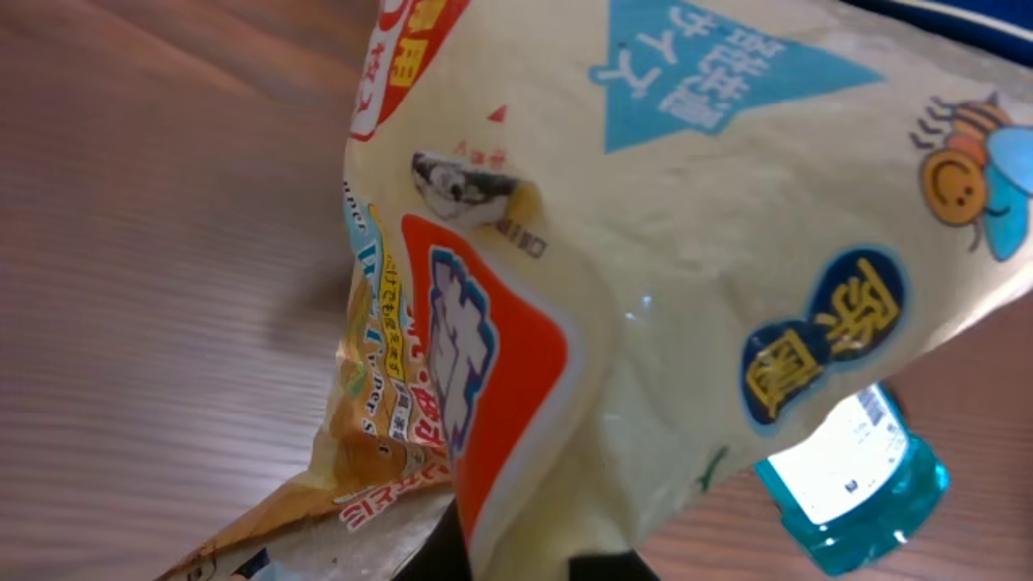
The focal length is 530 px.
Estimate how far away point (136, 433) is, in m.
0.20
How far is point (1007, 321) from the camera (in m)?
0.28
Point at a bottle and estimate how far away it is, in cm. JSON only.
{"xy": [859, 483], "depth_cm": 24.1}
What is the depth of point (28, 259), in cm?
18.0
